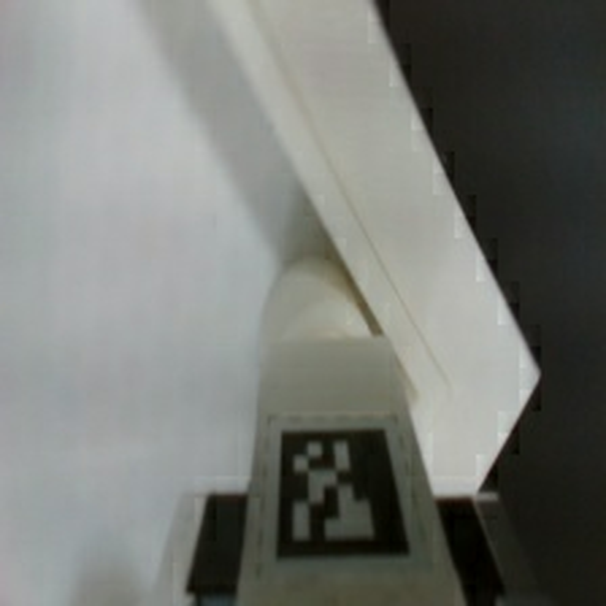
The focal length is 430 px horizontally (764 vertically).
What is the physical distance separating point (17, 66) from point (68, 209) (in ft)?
0.08

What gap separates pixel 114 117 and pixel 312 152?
2.27 inches

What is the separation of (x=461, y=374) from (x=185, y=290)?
0.08 meters

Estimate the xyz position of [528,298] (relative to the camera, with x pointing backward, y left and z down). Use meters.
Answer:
(-0.153, -0.079, 0.000)

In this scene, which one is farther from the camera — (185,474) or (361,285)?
(185,474)

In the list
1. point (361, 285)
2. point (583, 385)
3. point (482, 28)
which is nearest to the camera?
point (361, 285)

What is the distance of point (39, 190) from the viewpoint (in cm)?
12.1

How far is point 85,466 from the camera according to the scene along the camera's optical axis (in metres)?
0.14

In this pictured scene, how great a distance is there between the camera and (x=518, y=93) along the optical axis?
140 mm

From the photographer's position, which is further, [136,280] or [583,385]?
[583,385]

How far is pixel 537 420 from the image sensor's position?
0.16 metres

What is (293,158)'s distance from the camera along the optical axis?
4.16 inches

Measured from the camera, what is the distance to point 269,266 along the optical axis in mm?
134

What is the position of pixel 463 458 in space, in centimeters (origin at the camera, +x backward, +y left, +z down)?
(-12.7, -4.7, 2.7)

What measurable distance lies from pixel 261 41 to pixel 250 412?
69 millimetres

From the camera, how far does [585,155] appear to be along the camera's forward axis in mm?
147

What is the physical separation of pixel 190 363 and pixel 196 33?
0.06 m

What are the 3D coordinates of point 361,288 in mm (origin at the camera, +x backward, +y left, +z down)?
(-114, -14, -2)

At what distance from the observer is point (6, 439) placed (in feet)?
0.43

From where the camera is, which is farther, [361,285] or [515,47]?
[515,47]

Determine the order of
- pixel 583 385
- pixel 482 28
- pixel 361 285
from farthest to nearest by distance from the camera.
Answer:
1. pixel 583 385
2. pixel 482 28
3. pixel 361 285

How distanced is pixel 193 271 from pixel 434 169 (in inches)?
2.84

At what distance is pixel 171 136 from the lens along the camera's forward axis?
12.3 centimetres
